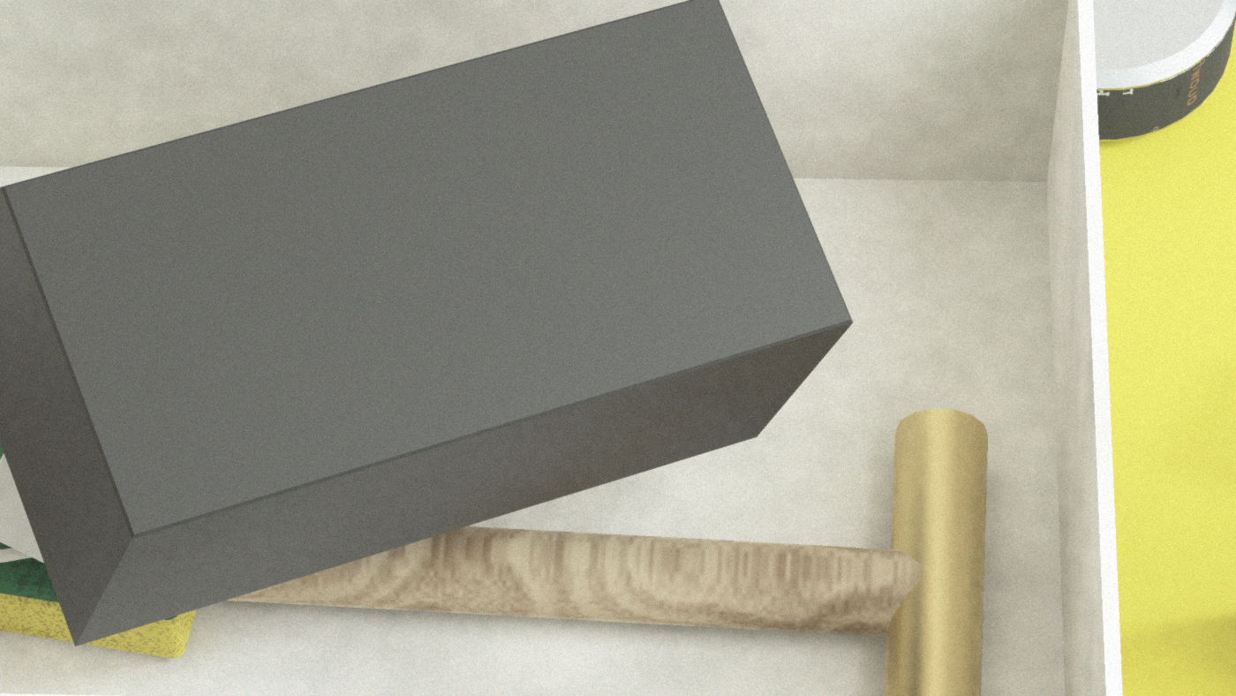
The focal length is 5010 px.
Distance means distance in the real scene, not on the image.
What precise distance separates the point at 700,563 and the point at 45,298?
0.770 ft

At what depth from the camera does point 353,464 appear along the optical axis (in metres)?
1.277

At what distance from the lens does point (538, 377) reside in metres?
1.299

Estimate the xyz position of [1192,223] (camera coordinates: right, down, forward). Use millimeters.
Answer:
(174, -38, 1518)

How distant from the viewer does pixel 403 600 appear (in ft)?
4.669

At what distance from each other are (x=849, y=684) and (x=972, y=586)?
0.045 meters

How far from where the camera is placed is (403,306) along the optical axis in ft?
4.252

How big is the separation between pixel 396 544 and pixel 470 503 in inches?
1.04

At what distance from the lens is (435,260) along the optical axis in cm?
130.3

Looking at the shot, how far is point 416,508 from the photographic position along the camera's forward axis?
133.8 centimetres

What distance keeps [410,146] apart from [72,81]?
0.209 metres

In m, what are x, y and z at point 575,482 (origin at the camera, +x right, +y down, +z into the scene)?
(-0.012, 0.037, 1.380)

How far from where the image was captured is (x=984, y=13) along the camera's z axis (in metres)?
1.454

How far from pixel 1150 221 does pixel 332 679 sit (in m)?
0.292

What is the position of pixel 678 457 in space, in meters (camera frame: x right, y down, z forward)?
(0.017, 0.030, 1.398)

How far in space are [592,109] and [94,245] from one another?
0.464 feet

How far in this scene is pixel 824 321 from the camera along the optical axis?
1.325 m

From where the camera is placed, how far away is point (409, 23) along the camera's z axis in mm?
1463

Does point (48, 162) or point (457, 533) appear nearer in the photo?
point (457, 533)
